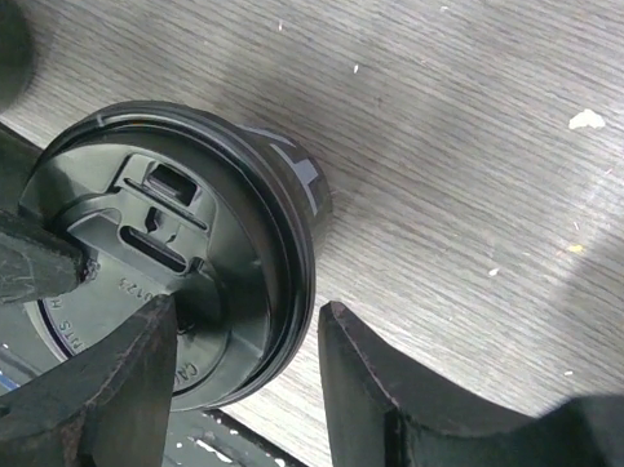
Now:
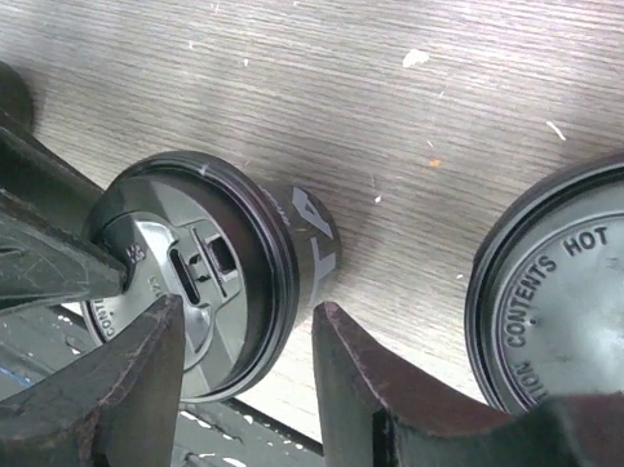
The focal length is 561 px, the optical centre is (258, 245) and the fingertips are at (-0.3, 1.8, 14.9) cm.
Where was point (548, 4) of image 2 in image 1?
out of view
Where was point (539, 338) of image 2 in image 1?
out of view
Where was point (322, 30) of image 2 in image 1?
[472, 54]
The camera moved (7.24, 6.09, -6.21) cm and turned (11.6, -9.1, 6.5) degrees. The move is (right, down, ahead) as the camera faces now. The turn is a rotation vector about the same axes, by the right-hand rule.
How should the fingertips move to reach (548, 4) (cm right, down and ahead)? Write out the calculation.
Same point in image 1: out of view, so can't triangulate
Depth by eye ~ 21.5 cm
Right of the camera ~ 11.3 cm
Down from the camera ~ -9.4 cm
Offset = (right, down, depth) - fingertips = (11.3, -9.4, 21.5) - (-0.3, 1.8, 14.9) = (11.6, -11.2, 6.6) cm
Is that point where the fingertips would close? no
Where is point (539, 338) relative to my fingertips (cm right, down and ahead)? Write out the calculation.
Same point in image 1: out of view, so can't triangulate
Depth by eye ~ 13.8 cm
Right of the camera = (x - centre x) * depth / focal length = (539 - 258) * 13.8 / 561 = 6.9 cm
Down from the camera = (y - centre y) * depth / focal length = (338 - 245) * 13.8 / 561 = 2.3 cm
Offset = (right, down, depth) - fingertips = (6.9, 2.3, 13.8) - (-0.3, 1.8, 14.9) = (7.2, 0.5, -1.1) cm
Is that point where the fingertips would close? no
